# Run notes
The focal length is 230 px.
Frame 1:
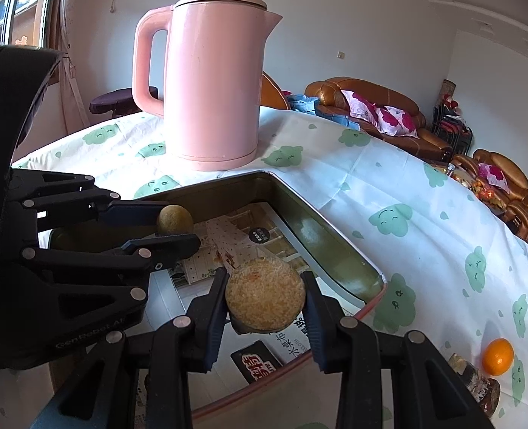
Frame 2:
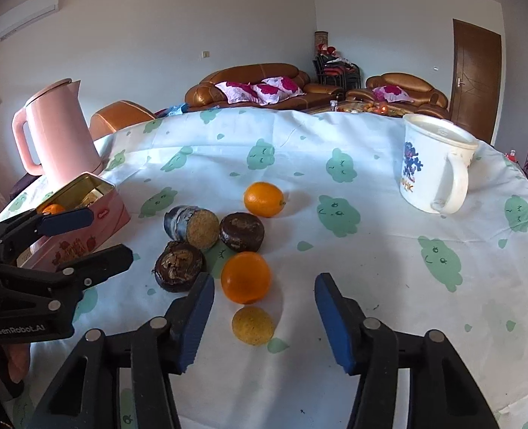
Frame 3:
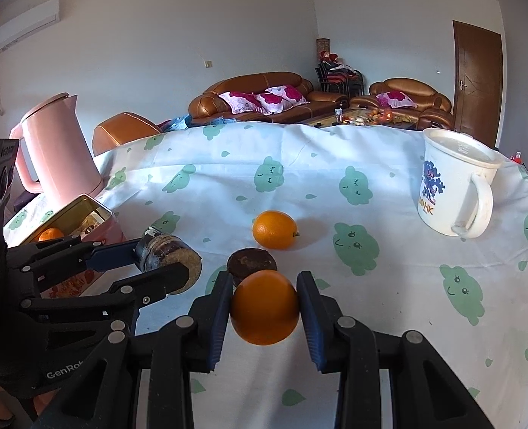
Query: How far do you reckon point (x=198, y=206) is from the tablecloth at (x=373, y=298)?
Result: 9 inches
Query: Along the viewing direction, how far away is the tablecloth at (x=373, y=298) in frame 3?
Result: 6 inches
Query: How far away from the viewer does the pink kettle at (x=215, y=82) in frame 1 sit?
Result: 9 inches
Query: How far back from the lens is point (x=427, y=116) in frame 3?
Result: 87 inches
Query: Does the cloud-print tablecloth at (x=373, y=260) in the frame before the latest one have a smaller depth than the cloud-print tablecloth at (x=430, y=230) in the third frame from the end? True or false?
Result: True
